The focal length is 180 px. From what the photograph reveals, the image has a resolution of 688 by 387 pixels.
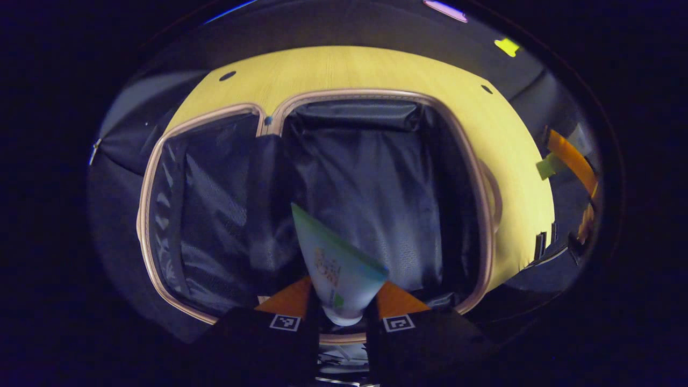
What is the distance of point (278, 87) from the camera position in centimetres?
27.2

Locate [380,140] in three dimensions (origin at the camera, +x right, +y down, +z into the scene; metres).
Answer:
(0.055, -0.096, 0.242)

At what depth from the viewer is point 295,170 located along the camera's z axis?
21.6 centimetres

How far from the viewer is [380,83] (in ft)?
0.91

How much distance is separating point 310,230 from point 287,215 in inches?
4.14

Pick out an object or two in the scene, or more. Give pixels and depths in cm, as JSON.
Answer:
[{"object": "suitcase", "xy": [375, 178], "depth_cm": 23.3}]

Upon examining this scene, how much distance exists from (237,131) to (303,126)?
0.09 m

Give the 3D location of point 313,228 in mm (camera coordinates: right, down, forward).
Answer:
(-14, 17, 77)

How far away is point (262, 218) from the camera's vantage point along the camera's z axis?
5.87 inches

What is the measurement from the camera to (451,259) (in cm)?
19.5

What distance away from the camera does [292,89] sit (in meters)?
0.27

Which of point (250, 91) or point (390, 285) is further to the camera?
point (250, 91)

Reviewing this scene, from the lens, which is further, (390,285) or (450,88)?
(450,88)

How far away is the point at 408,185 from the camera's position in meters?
0.23

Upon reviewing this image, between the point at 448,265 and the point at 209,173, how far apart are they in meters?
0.36

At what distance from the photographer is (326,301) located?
0.289ft

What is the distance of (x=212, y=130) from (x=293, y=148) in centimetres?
13.0
